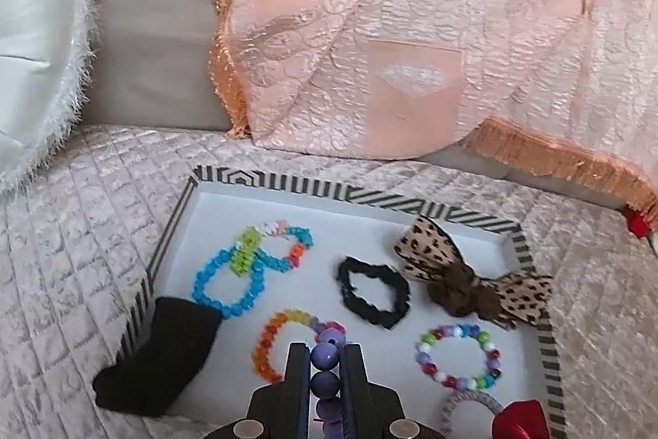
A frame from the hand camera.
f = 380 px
foreground pick, the tray vs the leopard-print fabric bow: The leopard-print fabric bow.
gripper opening for the black scrunchie: 0.06 m.
the quilted bed cover depth from viewpoint: 0.26 m.
camera depth of the black scrunchie: 0.31 m.
distance from the tray seen at x=359, y=222 to the black scrunchie seen at x=356, y=303: 0.09 m.
